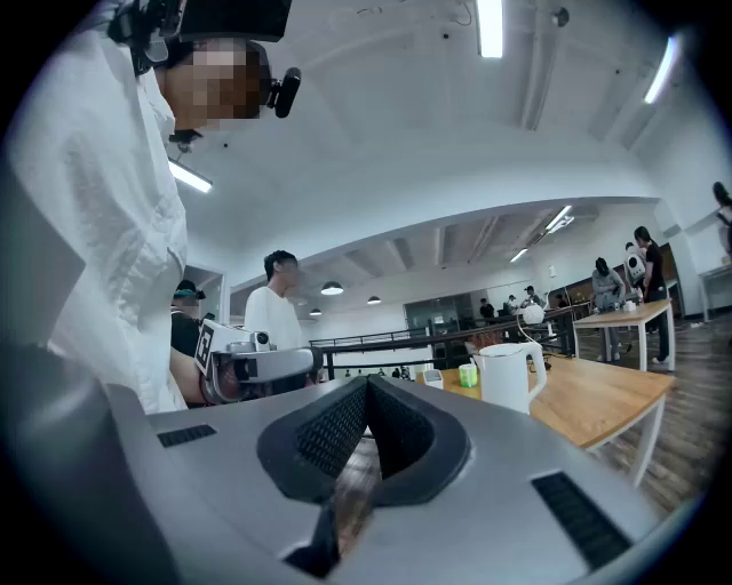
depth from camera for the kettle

0.38 m.

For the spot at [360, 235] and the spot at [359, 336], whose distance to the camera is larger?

The spot at [359, 336].

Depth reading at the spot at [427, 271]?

6.05 m.

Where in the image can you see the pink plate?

I don't see any pink plate in this image.

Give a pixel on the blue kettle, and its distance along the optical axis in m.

I can't see the blue kettle here.

